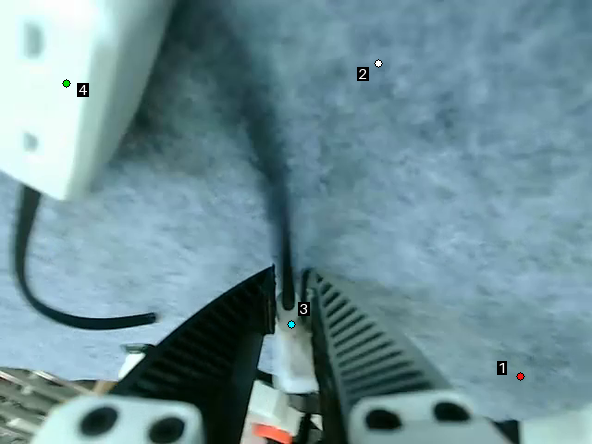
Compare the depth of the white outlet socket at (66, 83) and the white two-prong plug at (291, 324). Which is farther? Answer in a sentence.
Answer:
Of the two, the white outlet socket at (66, 83) and the white two-prong plug at (291, 324), the farther is the white two-prong plug.
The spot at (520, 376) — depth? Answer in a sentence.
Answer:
In this image, the depth of the spot at (520, 376) is roughly 13.9 cm.
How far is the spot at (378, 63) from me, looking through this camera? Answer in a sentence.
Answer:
Measured from the camera, the spot at (378, 63) is 6.7 cm away.
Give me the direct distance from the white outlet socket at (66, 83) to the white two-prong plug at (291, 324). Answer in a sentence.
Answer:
The distance of the white outlet socket at (66, 83) from the white two-prong plug at (291, 324) is about 8.9 cm.
